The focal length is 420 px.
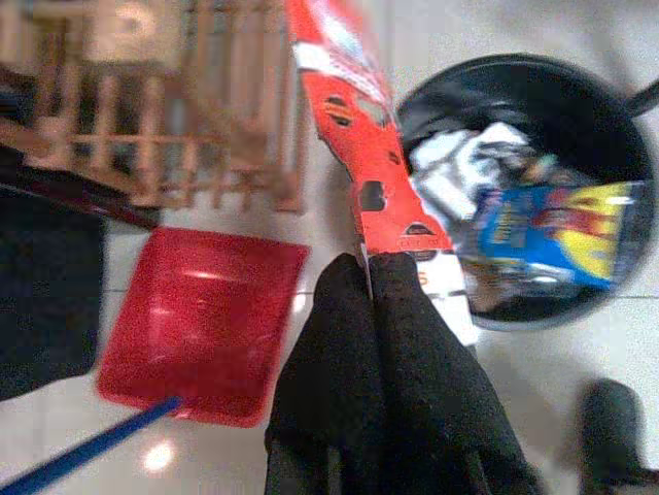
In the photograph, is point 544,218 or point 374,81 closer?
point 374,81

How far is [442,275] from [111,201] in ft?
1.800

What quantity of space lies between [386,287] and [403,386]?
1.8 cm

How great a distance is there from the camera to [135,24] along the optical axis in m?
0.204

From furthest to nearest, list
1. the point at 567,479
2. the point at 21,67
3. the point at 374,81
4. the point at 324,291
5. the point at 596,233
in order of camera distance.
the point at 567,479
the point at 596,233
the point at 21,67
the point at 374,81
the point at 324,291

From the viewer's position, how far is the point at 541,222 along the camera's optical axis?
0.417 meters

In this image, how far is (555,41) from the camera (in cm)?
62.8

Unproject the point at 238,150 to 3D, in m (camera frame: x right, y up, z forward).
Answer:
(-0.084, 0.089, 0.378)

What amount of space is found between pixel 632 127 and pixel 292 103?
1.456ft

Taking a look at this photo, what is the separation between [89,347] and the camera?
647 mm

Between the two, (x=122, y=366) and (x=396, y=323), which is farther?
(x=122, y=366)

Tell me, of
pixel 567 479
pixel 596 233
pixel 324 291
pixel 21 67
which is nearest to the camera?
pixel 324 291

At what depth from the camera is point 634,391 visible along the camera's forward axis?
1.891 feet

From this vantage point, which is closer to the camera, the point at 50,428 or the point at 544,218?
the point at 544,218

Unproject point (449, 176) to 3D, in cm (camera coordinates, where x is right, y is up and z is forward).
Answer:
(13.1, 8.1, 46.8)

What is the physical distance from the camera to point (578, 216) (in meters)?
0.402

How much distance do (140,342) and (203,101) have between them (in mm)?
483

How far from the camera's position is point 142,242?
69.2 centimetres

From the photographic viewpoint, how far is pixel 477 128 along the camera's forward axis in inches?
20.17

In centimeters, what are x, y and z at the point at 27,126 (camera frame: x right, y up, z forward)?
(-28.6, 11.6, 39.1)

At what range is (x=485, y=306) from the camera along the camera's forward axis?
0.439m

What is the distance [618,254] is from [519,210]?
98 mm

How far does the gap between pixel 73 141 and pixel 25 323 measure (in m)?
0.259
